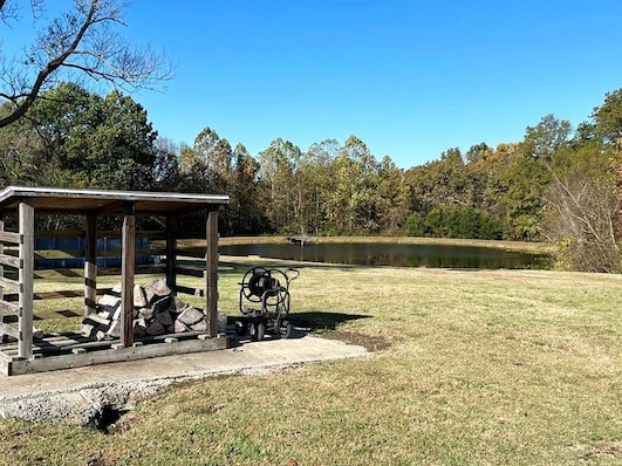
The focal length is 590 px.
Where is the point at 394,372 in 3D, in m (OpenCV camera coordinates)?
(0.84, 1.42, 6.03)

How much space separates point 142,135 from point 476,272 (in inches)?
1164

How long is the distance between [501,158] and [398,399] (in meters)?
73.0

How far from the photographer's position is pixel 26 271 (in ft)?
17.9

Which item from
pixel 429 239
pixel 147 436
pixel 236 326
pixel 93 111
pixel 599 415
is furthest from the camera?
pixel 429 239

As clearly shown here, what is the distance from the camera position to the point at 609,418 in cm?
490

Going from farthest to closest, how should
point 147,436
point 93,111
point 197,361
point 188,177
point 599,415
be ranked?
point 188,177
point 93,111
point 197,361
point 599,415
point 147,436

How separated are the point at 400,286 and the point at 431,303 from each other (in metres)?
3.15

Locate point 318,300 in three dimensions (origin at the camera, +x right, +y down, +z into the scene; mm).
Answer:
(135, 1311, 11490)

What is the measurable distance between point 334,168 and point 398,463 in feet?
201

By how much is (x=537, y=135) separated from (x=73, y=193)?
6627 centimetres

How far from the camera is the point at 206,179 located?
53.7 metres

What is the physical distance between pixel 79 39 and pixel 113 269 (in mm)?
12092

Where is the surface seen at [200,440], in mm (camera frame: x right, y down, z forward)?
(-772, 1457, 4127)

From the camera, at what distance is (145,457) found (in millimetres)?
3830

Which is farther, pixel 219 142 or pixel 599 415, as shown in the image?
pixel 219 142

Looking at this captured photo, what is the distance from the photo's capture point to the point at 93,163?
39.2 metres

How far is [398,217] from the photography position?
6415 cm

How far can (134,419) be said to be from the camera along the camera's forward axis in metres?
4.54

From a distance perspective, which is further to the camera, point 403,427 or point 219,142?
point 219,142

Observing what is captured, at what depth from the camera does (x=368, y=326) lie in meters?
8.70

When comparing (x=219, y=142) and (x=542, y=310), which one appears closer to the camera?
(x=542, y=310)

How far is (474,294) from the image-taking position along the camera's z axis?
12.9m
